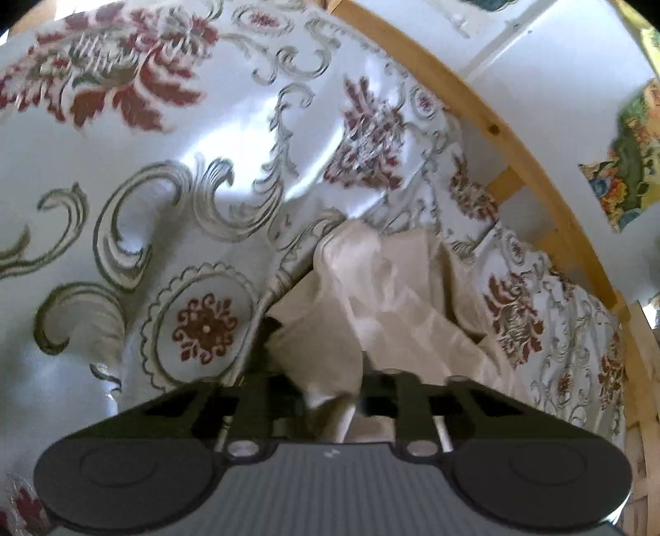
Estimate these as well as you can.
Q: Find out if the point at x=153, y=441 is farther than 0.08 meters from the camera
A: no
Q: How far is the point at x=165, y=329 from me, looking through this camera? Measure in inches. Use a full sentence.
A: From where the picture was taken, the point at x=165, y=329 is about 5.6 inches away.
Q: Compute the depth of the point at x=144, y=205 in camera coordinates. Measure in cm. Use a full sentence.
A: The point at x=144, y=205 sits 12.3 centimeters from the camera.
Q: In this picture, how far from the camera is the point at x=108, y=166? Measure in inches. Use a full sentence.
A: The point at x=108, y=166 sits 4.2 inches from the camera.
